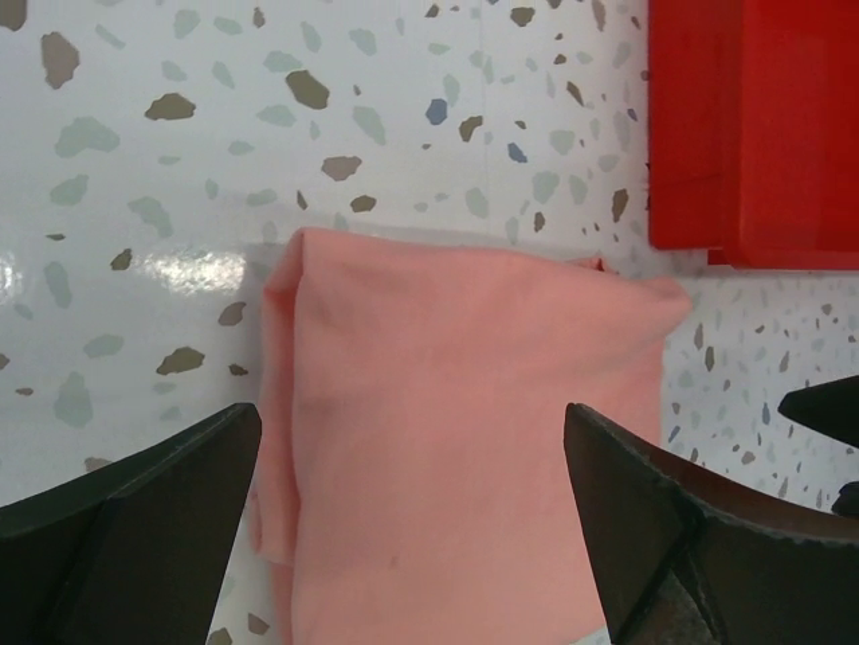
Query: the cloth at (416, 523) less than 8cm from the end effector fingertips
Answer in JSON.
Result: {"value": false}
